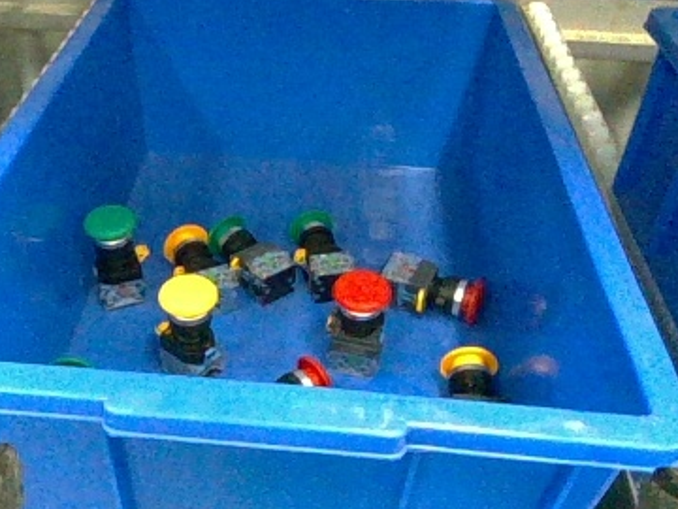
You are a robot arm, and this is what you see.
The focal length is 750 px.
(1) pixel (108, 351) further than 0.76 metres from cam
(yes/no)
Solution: no
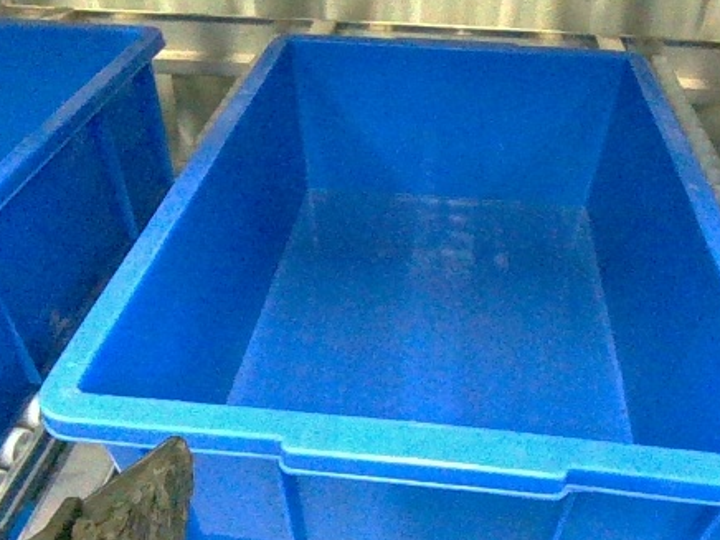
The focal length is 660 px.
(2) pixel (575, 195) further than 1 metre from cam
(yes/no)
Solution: no
